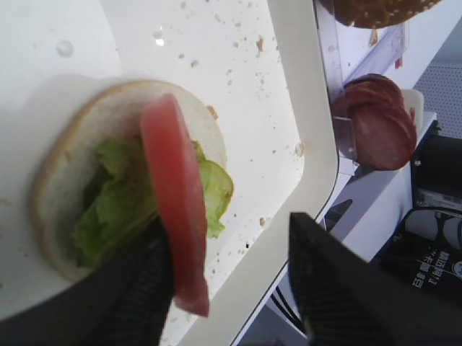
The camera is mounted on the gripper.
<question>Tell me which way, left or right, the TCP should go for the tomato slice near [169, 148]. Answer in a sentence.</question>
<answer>In the photo, the tomato slice near [169, 148] is found to the left of the gripper.</answer>
